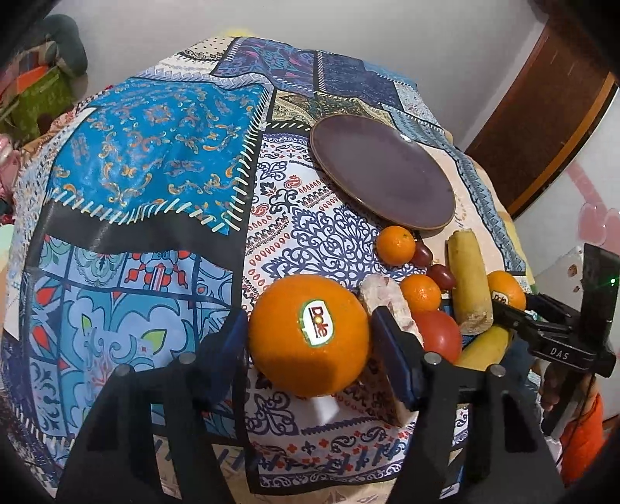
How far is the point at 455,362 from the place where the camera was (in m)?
0.12

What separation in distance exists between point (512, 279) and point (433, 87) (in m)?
1.79

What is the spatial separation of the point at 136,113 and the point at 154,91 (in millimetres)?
68

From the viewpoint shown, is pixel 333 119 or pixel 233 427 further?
pixel 333 119

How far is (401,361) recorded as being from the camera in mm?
74

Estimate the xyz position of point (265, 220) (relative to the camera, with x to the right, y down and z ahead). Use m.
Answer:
(-0.036, -0.024, 0.187)

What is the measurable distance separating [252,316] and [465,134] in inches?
99.83

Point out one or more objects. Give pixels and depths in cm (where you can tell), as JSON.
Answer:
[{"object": "empty purple plate", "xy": [382, 175], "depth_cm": 26.1}, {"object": "wooden door", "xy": [543, 116]}, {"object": "patchwork cloth", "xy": [155, 163], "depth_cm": 17.3}, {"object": "Dole sticker", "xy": [308, 335], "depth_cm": 9.1}]

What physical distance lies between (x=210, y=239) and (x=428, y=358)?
14.5cm

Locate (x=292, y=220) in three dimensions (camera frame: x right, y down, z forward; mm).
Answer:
(-14, -24, 188)

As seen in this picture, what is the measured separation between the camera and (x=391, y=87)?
481 mm

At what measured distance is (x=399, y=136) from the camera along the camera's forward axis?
0.30 metres

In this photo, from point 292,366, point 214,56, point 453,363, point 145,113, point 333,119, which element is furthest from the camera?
point 214,56

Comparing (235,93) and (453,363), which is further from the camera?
(235,93)

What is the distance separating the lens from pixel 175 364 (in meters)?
0.07

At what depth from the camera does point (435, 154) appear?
0.36 m

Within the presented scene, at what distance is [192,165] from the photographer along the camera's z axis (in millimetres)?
188

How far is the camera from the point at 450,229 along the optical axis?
258 millimetres
